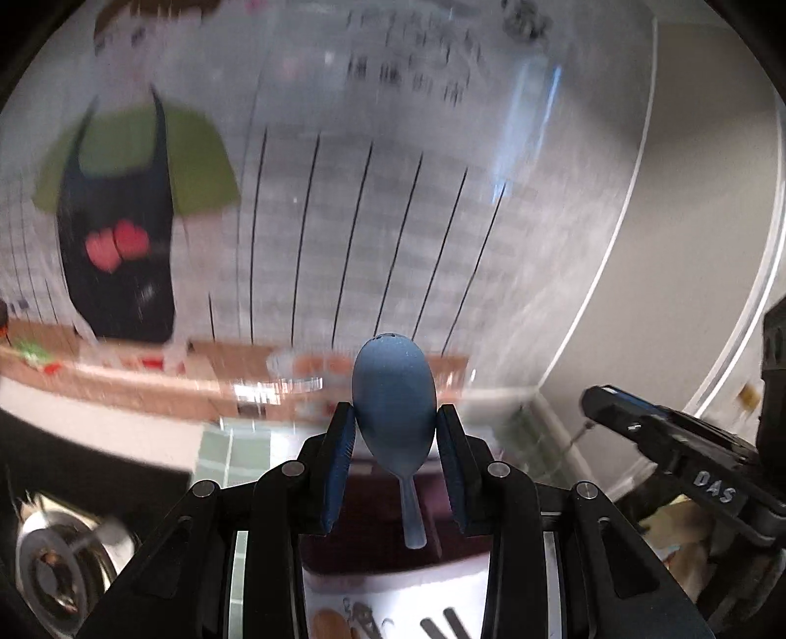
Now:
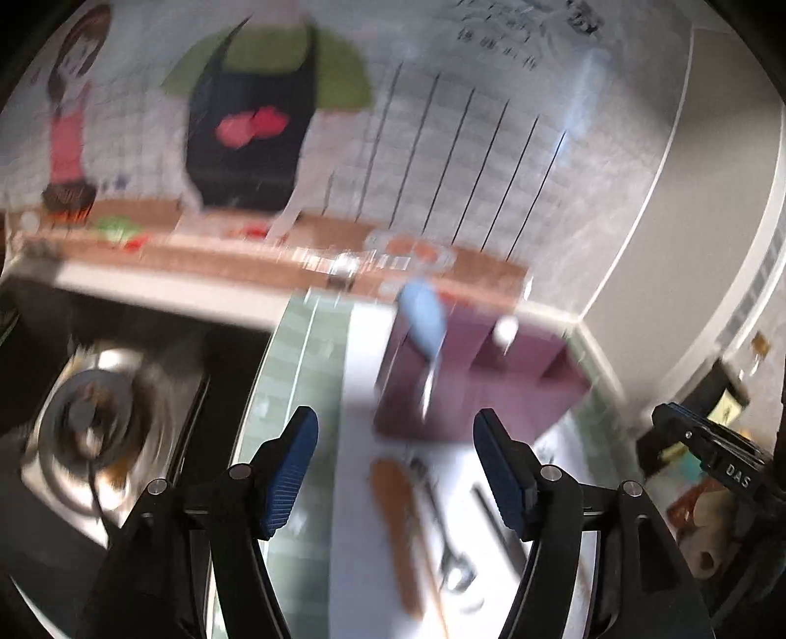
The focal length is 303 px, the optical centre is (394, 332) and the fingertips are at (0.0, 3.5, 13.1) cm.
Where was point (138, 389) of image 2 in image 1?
[81, 555]
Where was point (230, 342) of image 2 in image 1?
[153, 492]
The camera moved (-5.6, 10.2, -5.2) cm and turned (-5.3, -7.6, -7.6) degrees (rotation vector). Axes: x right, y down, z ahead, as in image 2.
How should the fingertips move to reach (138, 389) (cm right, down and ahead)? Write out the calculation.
In image 1: (81, 555)
Lens distortion: too large to triangulate
Depth by eye ≈ 21.2 cm
Right of the camera ≈ -24.9 cm
Down from the camera ≈ 5.5 cm
From the fingertips = (right, down, depth) - fingertips = (-24.9, 5.5, 21.2) - (0.0, 3.5, 13.1) = (-24.9, 2.0, 8.1) cm
Between the fingers? no
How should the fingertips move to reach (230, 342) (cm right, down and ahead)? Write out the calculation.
In image 1: (153, 492)
Lens distortion: too large to triangulate
Depth by eye ≈ 29.6 cm
Right of the camera ≈ -17.9 cm
Down from the camera ≈ 1.1 cm
From the fingertips = (right, down, depth) - fingertips = (-17.9, 1.1, 29.6) - (0.0, 3.5, 13.1) = (-17.9, -2.4, 16.5) cm
Between the fingers? no
